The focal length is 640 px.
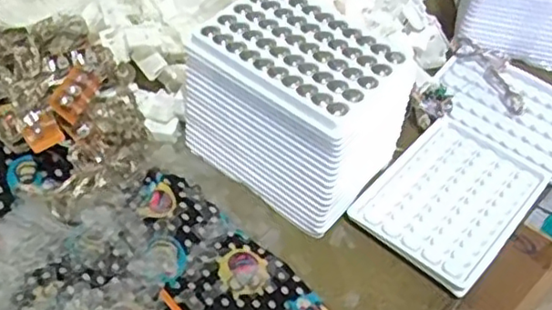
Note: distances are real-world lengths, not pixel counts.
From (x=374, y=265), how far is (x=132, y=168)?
18.5 centimetres

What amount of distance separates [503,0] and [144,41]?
0.978 feet

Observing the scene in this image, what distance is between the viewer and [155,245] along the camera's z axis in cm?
42.0

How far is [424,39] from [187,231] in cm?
27.6

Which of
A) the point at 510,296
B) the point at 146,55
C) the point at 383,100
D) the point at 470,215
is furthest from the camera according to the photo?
the point at 510,296

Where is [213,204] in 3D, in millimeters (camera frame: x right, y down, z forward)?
(-44, 34, 447)

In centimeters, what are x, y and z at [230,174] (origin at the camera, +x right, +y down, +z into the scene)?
(-3.3, 1.4, 46.6)

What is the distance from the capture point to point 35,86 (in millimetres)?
419

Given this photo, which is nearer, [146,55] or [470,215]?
[470,215]

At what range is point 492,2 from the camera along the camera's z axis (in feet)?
1.741

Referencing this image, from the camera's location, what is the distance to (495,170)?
0.473 m

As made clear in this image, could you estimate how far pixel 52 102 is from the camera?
0.420m

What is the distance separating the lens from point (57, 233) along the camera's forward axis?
0.418 m

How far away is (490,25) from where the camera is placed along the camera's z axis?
1.791 ft

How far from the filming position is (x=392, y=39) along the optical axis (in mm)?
543

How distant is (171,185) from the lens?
45.0cm

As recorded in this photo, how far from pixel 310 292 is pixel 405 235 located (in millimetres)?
78

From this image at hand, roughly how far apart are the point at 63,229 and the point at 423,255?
23.7cm

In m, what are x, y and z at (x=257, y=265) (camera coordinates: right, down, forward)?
(-0.012, 0.072, 0.418)

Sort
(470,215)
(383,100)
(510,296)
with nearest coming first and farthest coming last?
(383,100) → (470,215) → (510,296)

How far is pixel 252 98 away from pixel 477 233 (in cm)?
18.1

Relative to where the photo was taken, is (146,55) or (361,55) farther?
(146,55)

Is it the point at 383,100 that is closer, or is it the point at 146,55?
the point at 383,100
